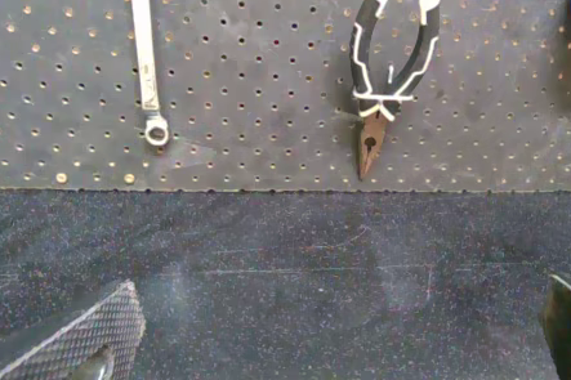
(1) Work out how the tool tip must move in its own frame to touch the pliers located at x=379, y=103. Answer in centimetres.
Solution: Measured from the fingertips in the gripper's frame, the pliers located at x=379, y=103 lies 2.1 centimetres to the right, 3.5 centimetres down and 22.7 centimetres forward.
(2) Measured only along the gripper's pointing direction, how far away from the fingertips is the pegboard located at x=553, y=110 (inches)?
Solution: Along the tool axis, the pegboard located at x=553, y=110 sits beyond the tool tip by 11.6 inches.
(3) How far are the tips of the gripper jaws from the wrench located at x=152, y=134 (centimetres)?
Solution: The wrench located at x=152, y=134 sits 28.1 centimetres from the gripper's fingertips.
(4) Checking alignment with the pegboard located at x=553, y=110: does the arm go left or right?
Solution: With the gripper as reference, the pegboard located at x=553, y=110 sits to the right.
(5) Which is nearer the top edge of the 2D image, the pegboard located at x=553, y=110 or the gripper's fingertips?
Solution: The pegboard located at x=553, y=110 is nearer the top of the 2D image than the gripper's fingertips.
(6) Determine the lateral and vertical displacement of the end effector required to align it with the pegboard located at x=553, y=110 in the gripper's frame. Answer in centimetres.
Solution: To line the gripper up with the pegboard located at x=553, y=110 in its own frame, it should move 18.2 centimetres to the right and 6.2 centimetres down.
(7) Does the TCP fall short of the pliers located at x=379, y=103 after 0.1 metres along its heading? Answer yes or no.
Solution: Yes.
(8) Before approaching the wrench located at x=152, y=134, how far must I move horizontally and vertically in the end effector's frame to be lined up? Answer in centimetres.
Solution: The sideways and vertical offset from the gripper's axis to the wrench located at x=152, y=134 is 15.8 centimetres to the left and 6.5 centimetres down.
